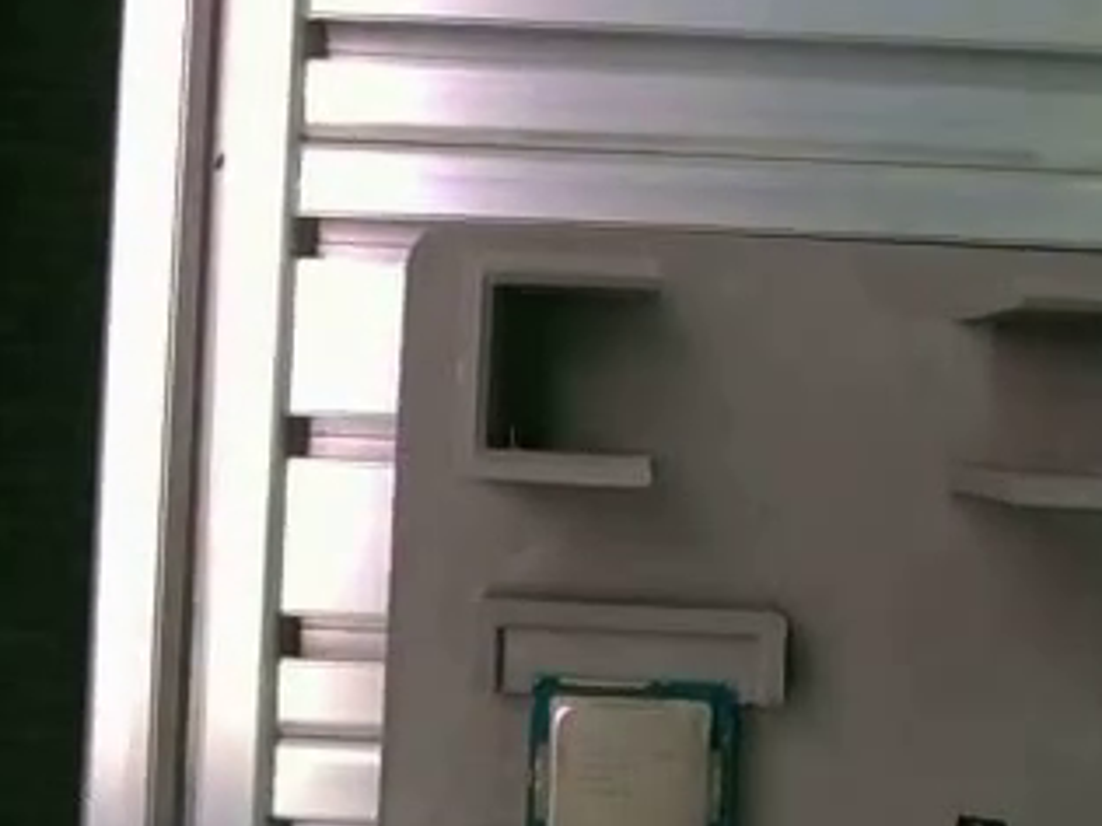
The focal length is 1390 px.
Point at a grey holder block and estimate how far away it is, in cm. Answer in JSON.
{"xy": [533, 635], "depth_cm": 26.2}
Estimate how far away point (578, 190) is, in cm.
28.0
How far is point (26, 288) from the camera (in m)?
1.14
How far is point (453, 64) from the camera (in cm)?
28.2
